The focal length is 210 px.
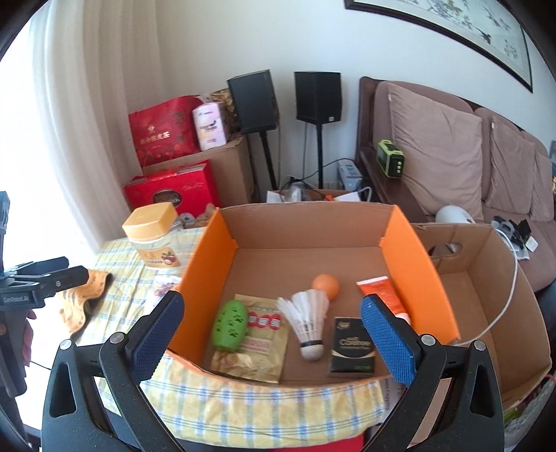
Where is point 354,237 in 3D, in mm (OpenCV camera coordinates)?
(144, 11, 359)

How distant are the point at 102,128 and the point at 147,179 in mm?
249

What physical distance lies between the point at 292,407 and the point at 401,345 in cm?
19.9

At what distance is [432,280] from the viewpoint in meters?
0.20

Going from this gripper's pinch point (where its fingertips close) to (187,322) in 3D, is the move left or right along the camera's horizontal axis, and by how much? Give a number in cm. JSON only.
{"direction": "left", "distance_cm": 10.1}

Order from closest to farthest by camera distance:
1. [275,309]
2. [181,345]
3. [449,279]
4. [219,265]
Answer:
[181,345] → [275,309] → [219,265] → [449,279]

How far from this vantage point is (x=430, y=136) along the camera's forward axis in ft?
2.00

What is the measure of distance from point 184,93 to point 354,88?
2.721 feet

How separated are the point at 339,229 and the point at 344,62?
2.903 feet

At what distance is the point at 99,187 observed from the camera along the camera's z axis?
1.562 ft

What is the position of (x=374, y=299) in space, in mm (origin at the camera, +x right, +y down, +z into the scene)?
(51, 34, 94)

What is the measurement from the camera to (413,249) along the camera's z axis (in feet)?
0.81

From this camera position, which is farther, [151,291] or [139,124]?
[139,124]

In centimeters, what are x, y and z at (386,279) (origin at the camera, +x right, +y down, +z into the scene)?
(17.7, 7.4, 29.5)

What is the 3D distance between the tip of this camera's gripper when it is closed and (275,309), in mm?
178

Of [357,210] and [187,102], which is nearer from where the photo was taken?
[357,210]

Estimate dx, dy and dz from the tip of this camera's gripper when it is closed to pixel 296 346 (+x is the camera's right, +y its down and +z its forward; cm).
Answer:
(3.0, 11.2, 11.8)

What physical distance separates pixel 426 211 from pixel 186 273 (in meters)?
0.83

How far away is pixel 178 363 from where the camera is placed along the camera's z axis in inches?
9.21

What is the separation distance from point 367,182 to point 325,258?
0.57 meters

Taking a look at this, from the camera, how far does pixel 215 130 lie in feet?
2.19

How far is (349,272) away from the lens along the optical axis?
329 mm

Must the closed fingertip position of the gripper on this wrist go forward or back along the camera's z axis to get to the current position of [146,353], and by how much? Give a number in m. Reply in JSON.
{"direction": "back", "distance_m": 0.066}

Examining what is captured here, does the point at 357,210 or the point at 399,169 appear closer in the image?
the point at 357,210

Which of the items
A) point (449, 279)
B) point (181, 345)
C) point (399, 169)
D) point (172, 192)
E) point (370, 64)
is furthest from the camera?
point (370, 64)

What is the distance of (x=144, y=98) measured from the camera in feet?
2.10

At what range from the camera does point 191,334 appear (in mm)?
227
